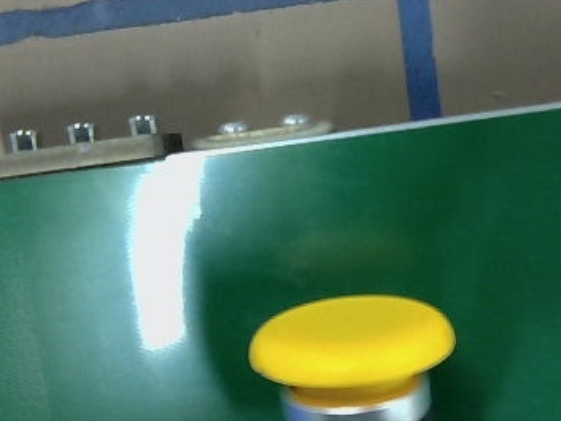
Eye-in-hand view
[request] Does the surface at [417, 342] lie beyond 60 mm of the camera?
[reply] yes
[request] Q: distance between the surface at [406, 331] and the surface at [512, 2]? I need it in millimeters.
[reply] I'd say 136 mm.
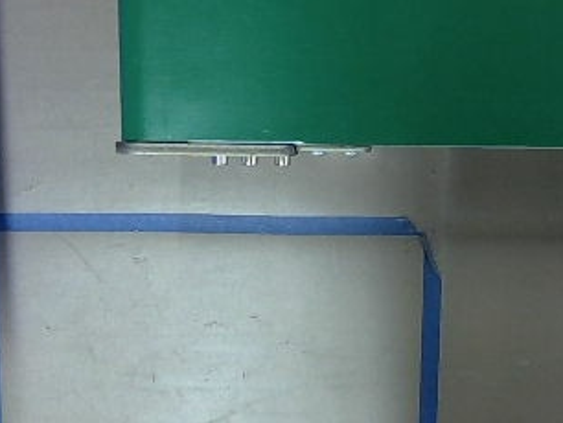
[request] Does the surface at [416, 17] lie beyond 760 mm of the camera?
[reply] no
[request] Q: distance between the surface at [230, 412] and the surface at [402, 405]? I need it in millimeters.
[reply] I'd say 94 mm.
